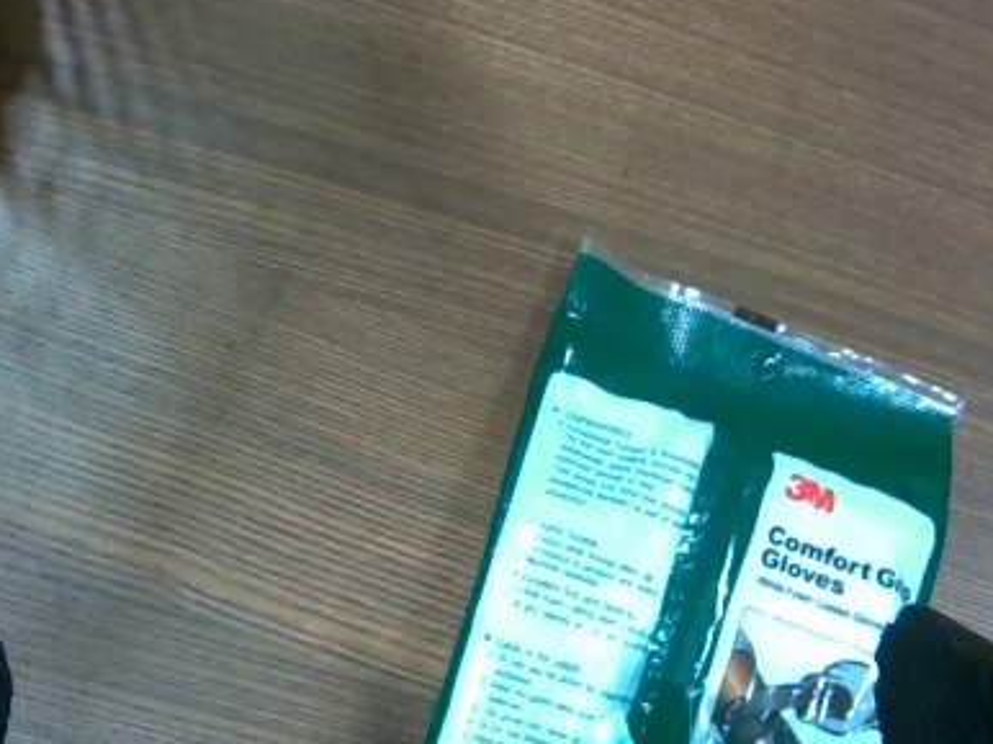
<question>Do you know how far the fingertips are from the green glove pack in millimeters? No need to be exact. Leave out the unit.</question>
<answer>165</answer>
